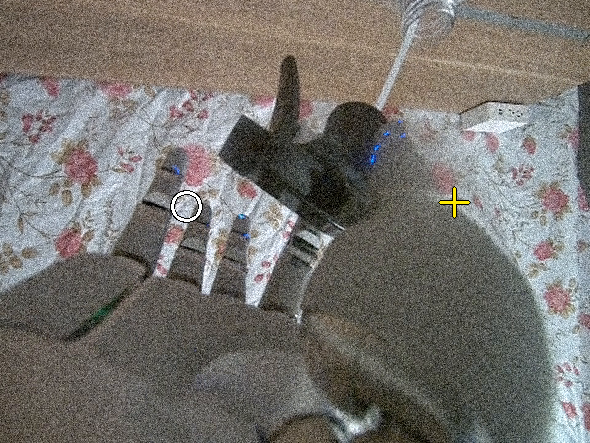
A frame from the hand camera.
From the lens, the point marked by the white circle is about 51.2cm away.
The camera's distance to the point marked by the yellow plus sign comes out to 70.6cm.
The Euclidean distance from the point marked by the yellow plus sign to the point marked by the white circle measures 61.4cm.
